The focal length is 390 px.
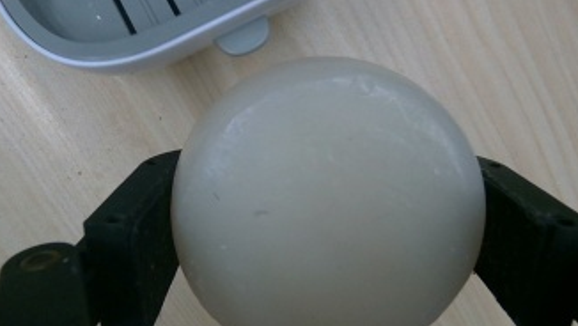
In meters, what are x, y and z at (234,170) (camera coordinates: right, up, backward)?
(-0.009, -0.001, -0.065)

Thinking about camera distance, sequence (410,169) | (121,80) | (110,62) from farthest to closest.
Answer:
(121,80), (110,62), (410,169)

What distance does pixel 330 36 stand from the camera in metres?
0.18

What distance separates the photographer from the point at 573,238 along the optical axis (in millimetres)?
66

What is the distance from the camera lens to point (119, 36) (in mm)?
131

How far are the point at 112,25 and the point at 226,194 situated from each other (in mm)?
99

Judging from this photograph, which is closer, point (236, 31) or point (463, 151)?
point (463, 151)

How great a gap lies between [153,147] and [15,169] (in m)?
0.06

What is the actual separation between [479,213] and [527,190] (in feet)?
0.05

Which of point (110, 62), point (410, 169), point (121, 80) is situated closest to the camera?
point (410, 169)

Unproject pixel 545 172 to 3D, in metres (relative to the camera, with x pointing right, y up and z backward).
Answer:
(0.142, -0.005, -0.215)

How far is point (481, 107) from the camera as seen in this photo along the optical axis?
0.663ft

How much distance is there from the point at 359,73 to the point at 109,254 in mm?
52

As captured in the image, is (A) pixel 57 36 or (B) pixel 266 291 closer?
(B) pixel 266 291

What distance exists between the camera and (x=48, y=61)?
6.35 inches

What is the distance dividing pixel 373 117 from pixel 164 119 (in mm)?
130

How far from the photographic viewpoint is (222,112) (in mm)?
67

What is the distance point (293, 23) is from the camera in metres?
0.18

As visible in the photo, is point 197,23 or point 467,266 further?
point 197,23

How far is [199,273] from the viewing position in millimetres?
71

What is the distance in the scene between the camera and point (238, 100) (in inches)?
2.62

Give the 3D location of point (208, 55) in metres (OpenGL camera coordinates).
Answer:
(-0.037, 0.049, -0.173)

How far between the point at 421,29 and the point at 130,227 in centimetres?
17.4
